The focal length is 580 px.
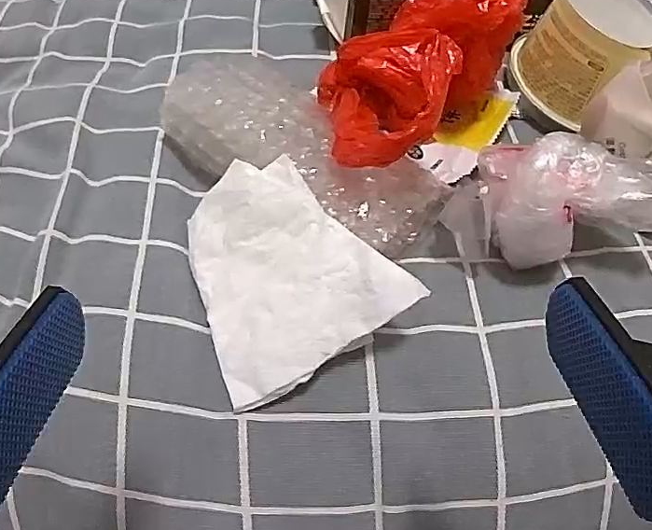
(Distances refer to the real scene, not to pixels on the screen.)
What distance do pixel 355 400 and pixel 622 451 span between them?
140mm

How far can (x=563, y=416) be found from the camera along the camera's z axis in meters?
0.218

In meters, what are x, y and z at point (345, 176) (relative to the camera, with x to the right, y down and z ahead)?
(0.008, -0.037, 0.238)

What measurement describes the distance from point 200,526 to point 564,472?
14.3cm

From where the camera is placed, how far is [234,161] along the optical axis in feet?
0.806

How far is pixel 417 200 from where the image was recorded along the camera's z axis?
0.244 meters

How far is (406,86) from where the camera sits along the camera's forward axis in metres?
0.260

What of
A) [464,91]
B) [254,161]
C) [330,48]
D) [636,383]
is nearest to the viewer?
[636,383]

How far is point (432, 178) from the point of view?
0.252 metres

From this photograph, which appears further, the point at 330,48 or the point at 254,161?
the point at 330,48

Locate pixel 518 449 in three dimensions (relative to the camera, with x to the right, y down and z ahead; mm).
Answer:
(75, 76, 214)

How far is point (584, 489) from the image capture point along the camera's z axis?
210 millimetres

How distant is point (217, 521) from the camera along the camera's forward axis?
0.201 metres

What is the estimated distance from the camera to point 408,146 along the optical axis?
20.5 centimetres

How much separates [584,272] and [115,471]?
8.63 inches

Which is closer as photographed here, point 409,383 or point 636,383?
point 636,383

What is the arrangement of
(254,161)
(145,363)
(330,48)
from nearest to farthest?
(145,363), (254,161), (330,48)

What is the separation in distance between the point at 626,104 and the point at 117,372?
250 millimetres

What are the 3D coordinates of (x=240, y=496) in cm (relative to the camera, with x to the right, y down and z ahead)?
(-3.1, 8.9, 20.4)

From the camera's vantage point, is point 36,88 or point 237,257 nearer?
point 237,257

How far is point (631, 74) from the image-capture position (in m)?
0.232

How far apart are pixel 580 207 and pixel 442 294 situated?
0.231 feet

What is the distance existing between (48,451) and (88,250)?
0.093 meters
